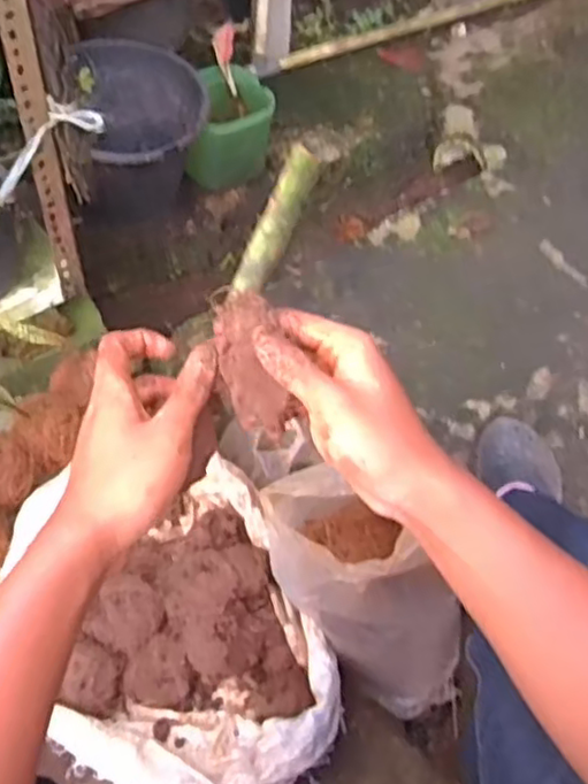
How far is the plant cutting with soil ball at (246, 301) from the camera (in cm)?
47.8
